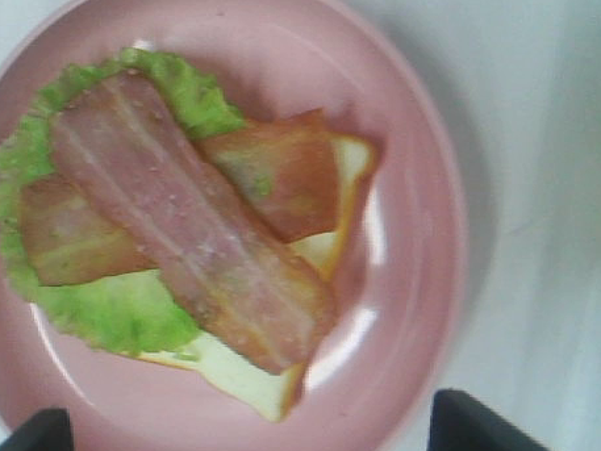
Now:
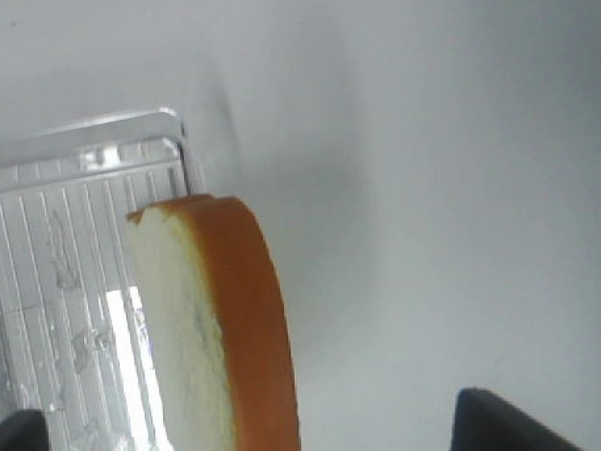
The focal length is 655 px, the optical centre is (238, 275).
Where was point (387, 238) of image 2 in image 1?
out of view
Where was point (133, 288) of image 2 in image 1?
out of view
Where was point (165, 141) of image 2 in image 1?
out of view
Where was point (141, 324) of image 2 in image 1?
out of view
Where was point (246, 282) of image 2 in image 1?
out of view
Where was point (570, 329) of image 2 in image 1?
out of view
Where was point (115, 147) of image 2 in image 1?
out of view
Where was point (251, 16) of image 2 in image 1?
out of view
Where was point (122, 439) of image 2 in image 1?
out of view
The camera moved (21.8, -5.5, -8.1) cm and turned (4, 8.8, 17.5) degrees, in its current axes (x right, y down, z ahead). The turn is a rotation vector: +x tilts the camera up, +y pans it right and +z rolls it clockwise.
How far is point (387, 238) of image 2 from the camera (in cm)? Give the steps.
In image 1: out of view, so can't triangulate
Depth ≈ 30.3 cm
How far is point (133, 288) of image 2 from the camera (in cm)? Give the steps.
In image 1: out of view, so can't triangulate
Depth ≈ 31.8 cm
